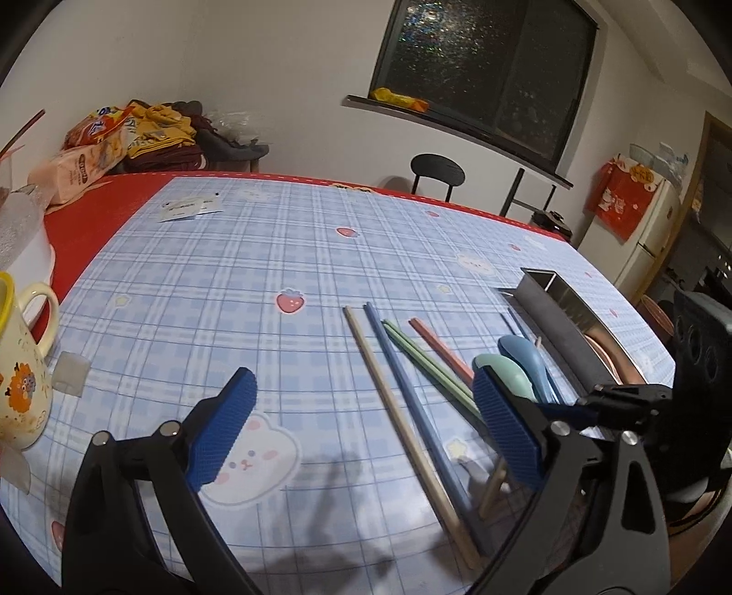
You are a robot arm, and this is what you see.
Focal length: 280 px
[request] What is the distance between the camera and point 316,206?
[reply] 41.3 cm.
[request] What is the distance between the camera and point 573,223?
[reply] 168.2 cm.
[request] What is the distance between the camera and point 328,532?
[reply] 10.7 cm.
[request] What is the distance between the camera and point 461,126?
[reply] 119.1 cm.
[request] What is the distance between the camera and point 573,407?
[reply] 13.6 cm.
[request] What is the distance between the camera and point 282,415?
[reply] 15.7 cm.
